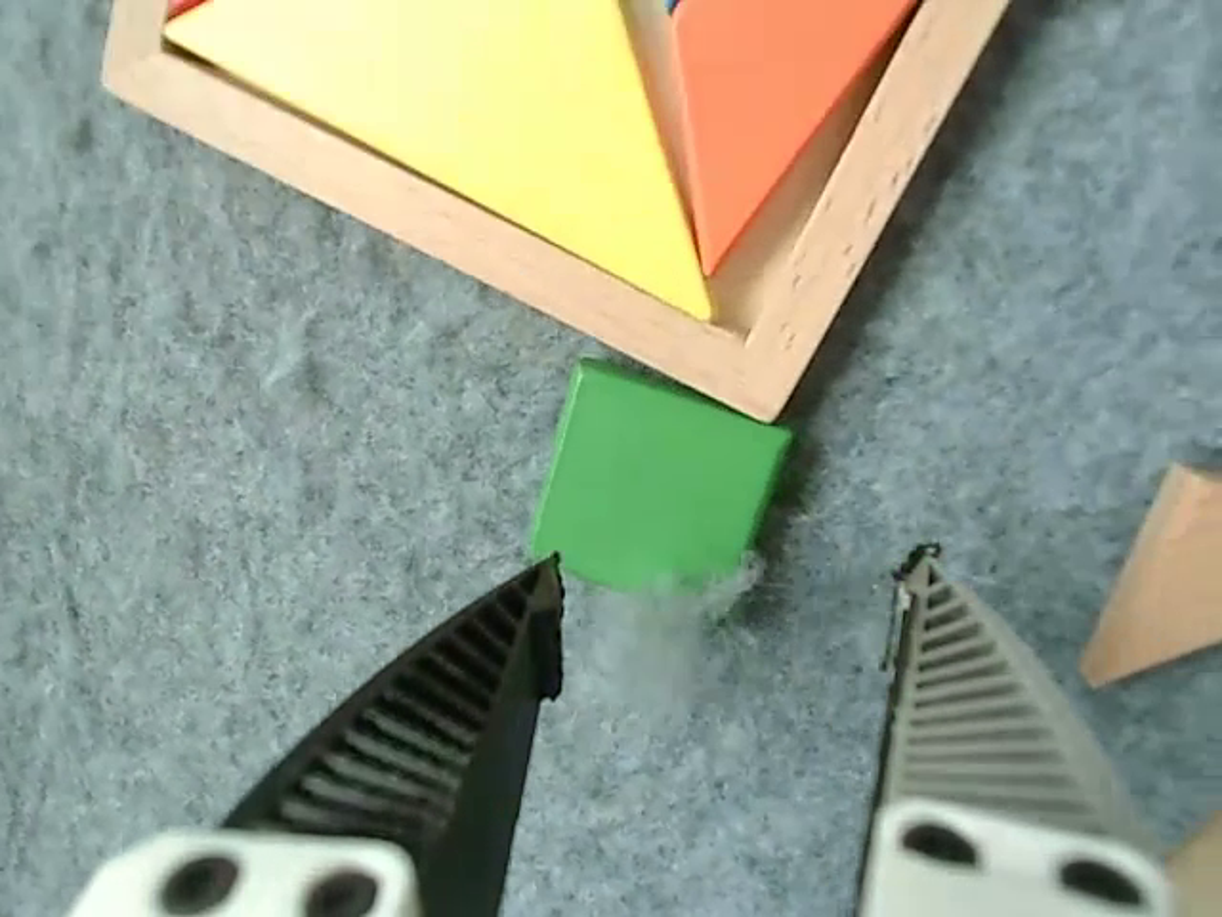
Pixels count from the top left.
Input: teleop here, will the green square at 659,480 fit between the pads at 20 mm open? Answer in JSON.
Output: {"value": false}
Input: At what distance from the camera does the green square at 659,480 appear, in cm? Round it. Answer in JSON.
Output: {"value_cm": 13}
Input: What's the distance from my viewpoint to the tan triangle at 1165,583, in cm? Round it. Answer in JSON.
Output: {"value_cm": 12}
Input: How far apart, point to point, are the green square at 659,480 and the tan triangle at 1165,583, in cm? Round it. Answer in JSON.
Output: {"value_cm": 7}
